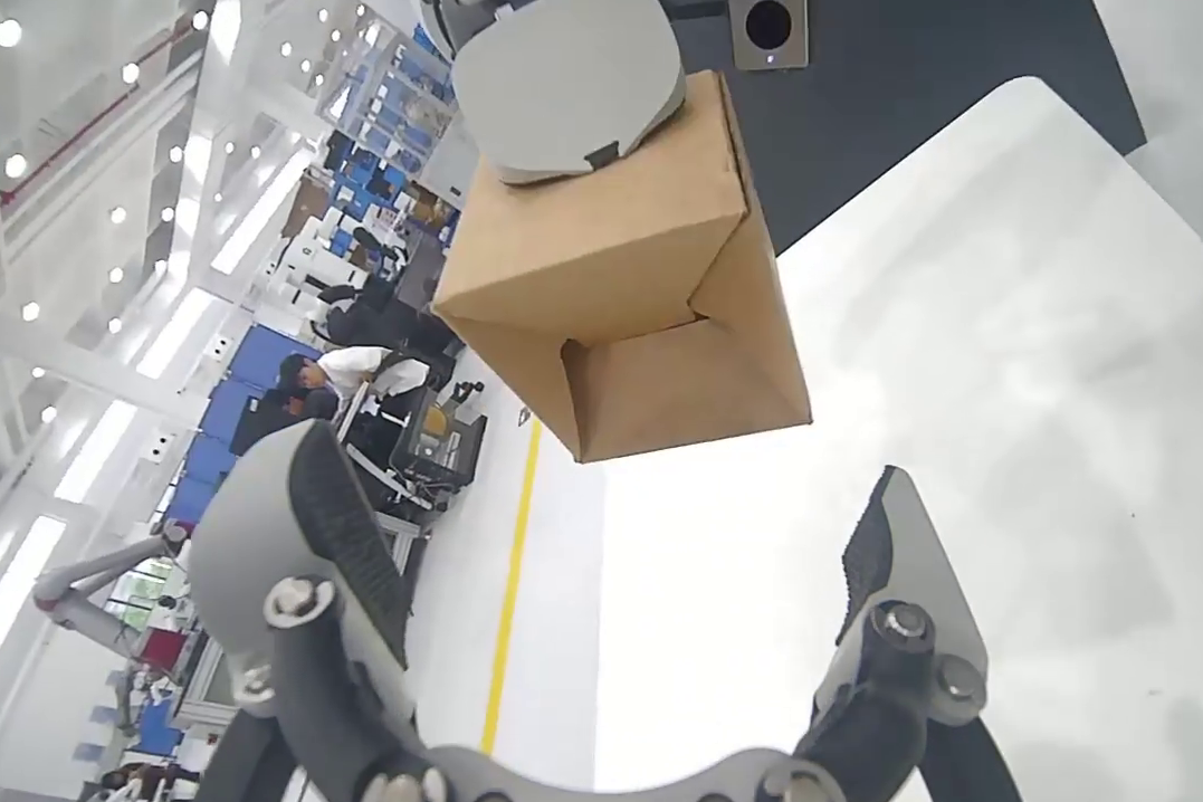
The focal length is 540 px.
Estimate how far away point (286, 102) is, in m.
6.71
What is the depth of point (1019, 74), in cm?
87.8
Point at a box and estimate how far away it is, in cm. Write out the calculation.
Pixel: (621, 297)
Edge pixels: (457, 332), (770, 243)
Apparent span = √((770 - 457)² + (332 - 243)²) = 325 px
True span ≈ 8.2 cm
Distance from the camera = focal length × true span / apparent span = 540 × 8.2 / 325 = 13.6 cm
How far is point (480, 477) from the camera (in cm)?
301.8
